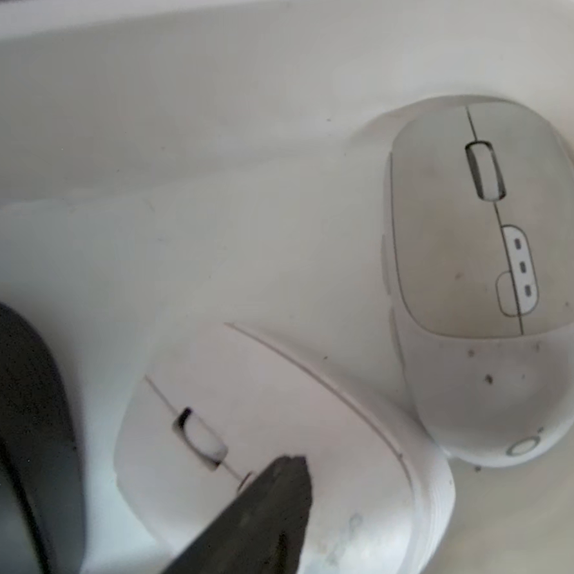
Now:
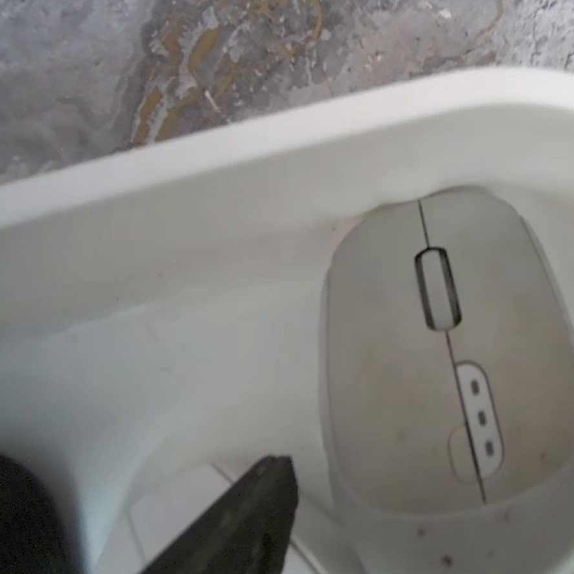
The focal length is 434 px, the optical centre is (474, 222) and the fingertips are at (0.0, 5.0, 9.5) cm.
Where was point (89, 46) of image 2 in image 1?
out of view
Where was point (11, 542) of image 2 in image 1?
[18, 377]
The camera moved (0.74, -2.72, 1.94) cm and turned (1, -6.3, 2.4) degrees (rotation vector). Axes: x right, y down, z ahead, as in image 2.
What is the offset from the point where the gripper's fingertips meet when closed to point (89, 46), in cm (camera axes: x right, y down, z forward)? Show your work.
In image 1: out of view, so can't triangulate
Depth ≈ 12.4 cm
Right of the camera ≈ -11.0 cm
Down from the camera ≈ -4.7 cm
From the fingertips = (right, down, depth) − fingertips = (-11.0, -4.7, 12.4) − (0.0, 5.0, 9.5) = (-11.0, -9.7, 2.9) cm
Between the fingers? no
